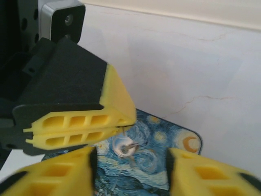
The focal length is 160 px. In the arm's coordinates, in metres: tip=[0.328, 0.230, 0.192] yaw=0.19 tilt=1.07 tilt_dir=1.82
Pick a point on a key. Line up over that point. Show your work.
Key: pixel (125, 149)
Where the gripper would land: (141, 179)
Error right in the picture ≈ -0.017 m
Error up in the picture ≈ 0.034 m
Picture right, in the arm's axes = (cos(yaw), sin(yaw)) = (cos(0.19), sin(0.19)) = (0.982, 0.189)
Picture up, in the arm's axes = (-sin(yaw), cos(yaw)) = (-0.189, 0.982)
Move = error right · picture right + error up · picture up = -0.017 · (0.982, 0.189) + 0.034 · (-0.189, 0.982) = (-0.023, 0.030) m
Target = tip + move = (0.328, 0.230) + (-0.023, 0.030) = (0.305, 0.260) m
Length of the move = √((-0.023)² + 0.030²) = 0.038 m
Already lined up (within 0.02 m)? 0.038 ≥ 0.02, so no
